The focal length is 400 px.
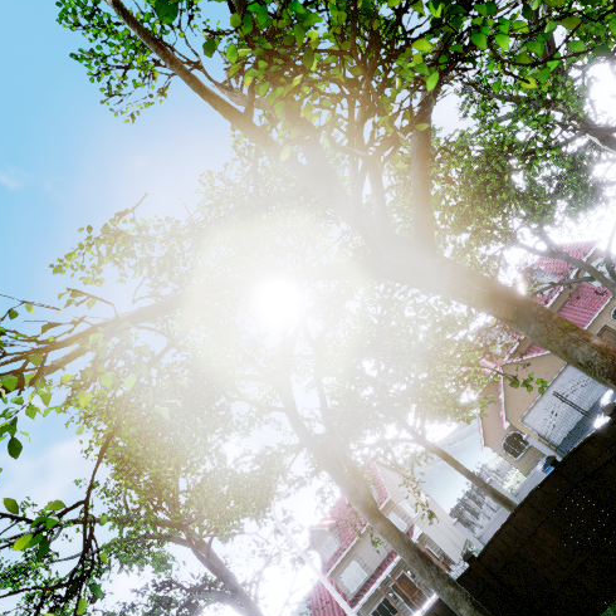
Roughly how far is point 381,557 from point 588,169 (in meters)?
28.6

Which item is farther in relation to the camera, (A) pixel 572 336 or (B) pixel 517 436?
(B) pixel 517 436

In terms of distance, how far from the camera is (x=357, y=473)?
11321mm

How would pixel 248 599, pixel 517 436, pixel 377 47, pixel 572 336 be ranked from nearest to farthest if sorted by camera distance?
pixel 377 47
pixel 572 336
pixel 248 599
pixel 517 436

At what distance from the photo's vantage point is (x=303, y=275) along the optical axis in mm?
5566

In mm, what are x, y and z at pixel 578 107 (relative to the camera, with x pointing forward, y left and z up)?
(8354, -5261, 3942)

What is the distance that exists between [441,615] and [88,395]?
12615 millimetres

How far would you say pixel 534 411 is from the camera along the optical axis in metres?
28.6

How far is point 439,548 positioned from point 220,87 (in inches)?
1261

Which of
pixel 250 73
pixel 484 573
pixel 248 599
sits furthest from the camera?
pixel 248 599

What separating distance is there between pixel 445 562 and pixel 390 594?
16.6 feet

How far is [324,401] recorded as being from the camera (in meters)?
10.9

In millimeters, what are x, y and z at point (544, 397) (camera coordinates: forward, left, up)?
(28536, -15766, -6017)

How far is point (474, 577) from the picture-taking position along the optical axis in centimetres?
1083

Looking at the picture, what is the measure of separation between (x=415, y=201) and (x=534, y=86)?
2981mm

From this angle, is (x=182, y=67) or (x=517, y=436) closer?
(x=182, y=67)

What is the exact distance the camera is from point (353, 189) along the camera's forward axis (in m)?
4.60

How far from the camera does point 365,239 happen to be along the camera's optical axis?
5395 mm

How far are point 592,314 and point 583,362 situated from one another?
3183cm

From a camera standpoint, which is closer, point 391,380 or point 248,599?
point 391,380

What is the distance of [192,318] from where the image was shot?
16.3 feet

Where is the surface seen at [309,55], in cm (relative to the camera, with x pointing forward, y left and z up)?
(263, 0, 165)

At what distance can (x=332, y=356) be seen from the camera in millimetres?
16120
